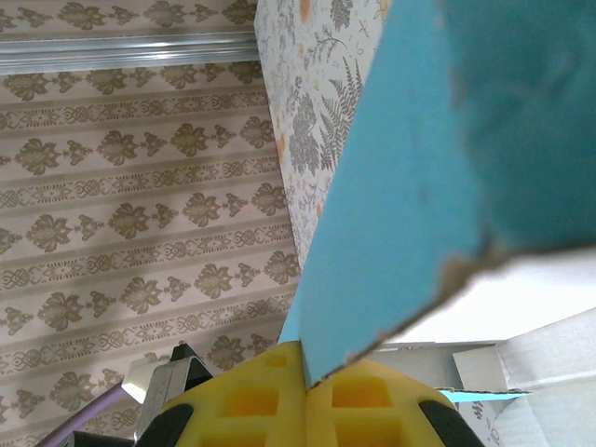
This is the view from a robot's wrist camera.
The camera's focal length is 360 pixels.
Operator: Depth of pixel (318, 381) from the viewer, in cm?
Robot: 6.8 cm
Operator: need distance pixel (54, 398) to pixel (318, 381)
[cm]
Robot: 75.6 cm
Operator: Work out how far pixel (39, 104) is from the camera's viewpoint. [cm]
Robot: 66.3 cm
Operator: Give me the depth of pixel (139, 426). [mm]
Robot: 165 mm
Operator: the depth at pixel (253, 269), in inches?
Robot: 28.6 in
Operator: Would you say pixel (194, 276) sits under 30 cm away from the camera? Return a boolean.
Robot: false
